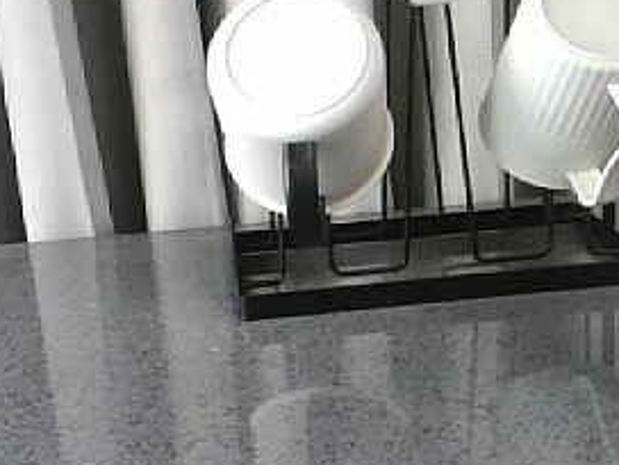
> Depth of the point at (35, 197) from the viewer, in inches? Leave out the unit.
30.0
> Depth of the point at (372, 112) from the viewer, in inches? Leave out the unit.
21.5
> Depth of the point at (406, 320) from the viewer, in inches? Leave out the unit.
22.1
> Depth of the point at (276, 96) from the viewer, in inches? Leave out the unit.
20.8
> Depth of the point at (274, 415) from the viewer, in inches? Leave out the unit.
18.4
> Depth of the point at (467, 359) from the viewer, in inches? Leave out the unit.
20.0
